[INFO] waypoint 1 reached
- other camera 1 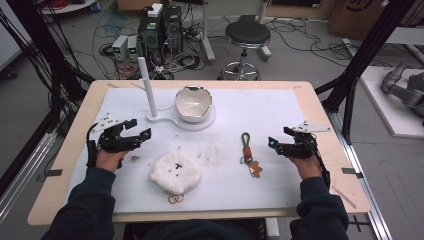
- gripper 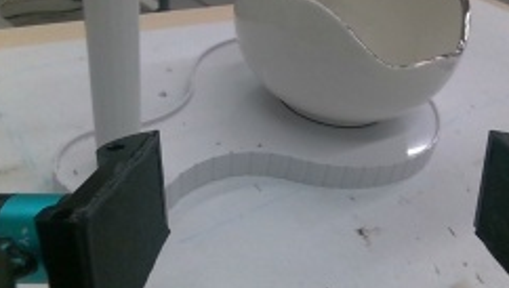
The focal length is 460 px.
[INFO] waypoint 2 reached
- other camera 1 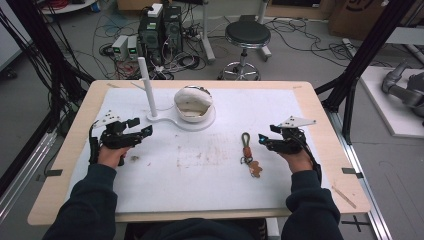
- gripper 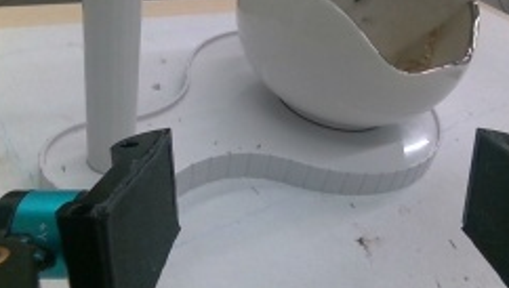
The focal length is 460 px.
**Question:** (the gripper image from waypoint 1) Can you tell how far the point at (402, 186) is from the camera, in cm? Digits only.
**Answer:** 26.1

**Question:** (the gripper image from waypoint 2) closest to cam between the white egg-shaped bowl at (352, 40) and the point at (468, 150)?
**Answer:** white egg-shaped bowl at (352, 40)

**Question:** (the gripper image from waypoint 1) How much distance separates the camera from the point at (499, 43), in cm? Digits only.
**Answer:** 49.3

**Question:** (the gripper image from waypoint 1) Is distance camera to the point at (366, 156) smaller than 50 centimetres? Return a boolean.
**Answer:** true

